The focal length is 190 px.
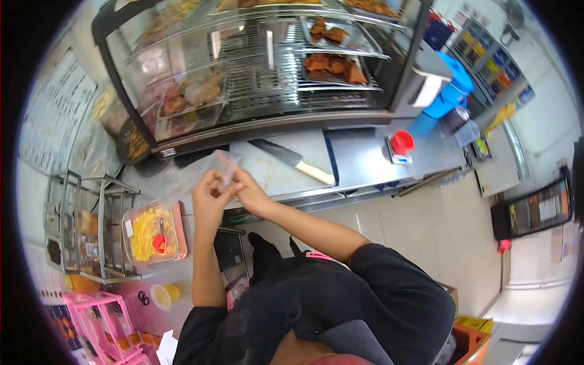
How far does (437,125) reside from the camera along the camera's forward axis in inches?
32.60

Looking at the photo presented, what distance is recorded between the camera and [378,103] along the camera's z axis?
0.658m

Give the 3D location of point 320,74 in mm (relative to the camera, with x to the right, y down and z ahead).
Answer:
(60, -390, 587)

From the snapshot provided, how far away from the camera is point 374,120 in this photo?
65.7 cm

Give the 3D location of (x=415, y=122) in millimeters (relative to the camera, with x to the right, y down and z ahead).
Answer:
(610, -331, 840)

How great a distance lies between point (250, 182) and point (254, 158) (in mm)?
319

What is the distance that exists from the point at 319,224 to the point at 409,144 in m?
0.567

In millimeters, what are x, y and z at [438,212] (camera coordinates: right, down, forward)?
(1386, 298, 1529)

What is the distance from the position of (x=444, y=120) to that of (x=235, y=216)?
1363 mm

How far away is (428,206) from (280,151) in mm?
1694

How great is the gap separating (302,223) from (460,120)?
117.2 cm

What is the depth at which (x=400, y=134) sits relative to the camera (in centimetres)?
65.9

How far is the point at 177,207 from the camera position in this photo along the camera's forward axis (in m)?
0.535

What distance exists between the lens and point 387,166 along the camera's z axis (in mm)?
1207

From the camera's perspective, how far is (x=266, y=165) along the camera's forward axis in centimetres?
61.8

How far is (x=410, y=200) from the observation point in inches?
63.86

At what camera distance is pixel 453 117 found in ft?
2.550
